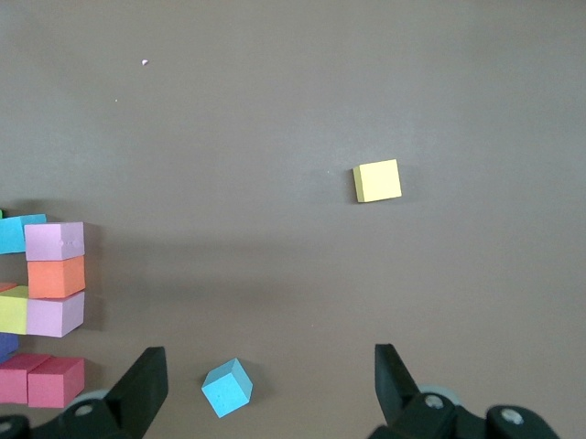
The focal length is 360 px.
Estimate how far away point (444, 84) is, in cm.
59.9
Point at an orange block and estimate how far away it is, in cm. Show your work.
Position in the image: (53, 279)
Edge pixels: (55, 261), (57, 297)
Apparent span = √((57 − 55)² + (297 − 261)²) = 36 px
Physical span ≈ 6.1 cm
Distance from the camera = focal length × physical span / apparent span = 360 × 6.1 / 36 = 61.0 cm
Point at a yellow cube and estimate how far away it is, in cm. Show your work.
Position in the image: (377, 182)
Edge pixels: (374, 163), (380, 199)
Apparent span = √((380 − 374)² + (199 − 163)²) = 36 px
Physical span ≈ 5.7 cm
Distance from the camera = focal length × physical span / apparent span = 360 × 5.7 / 36 = 57.0 cm
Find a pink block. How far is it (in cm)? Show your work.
Position in the image: (58, 380)
Edge pixels: (56, 358), (56, 407)
Apparent span = 407 − 358 = 49 px
Physical span ≈ 8.3 cm
Distance from the camera = focal length × physical span / apparent span = 360 × 8.3 / 49 = 61.0 cm
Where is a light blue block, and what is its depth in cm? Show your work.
Position in the image: (11, 226)
Edge pixels: (21, 216), (24, 249)
Apparent span = √((24 − 21)² + (249 − 216)²) = 33 px
Physical span ≈ 5.5 cm
Distance from the camera = focal length × physical span / apparent span = 360 × 5.5 / 33 = 60.0 cm
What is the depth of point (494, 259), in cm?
62.2
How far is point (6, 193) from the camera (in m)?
0.626
